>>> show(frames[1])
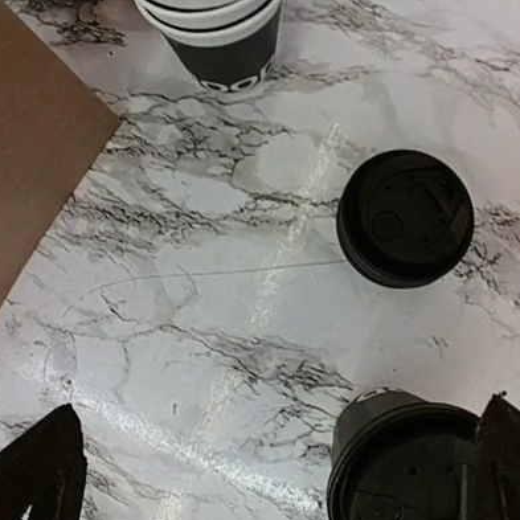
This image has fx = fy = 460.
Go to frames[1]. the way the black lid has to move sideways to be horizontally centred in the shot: left.
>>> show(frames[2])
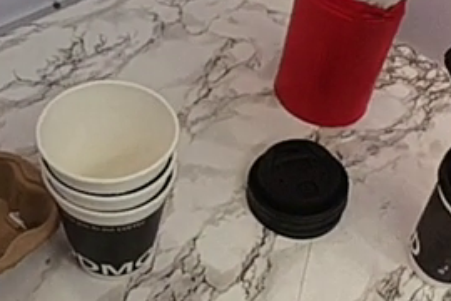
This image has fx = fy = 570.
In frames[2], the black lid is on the right.
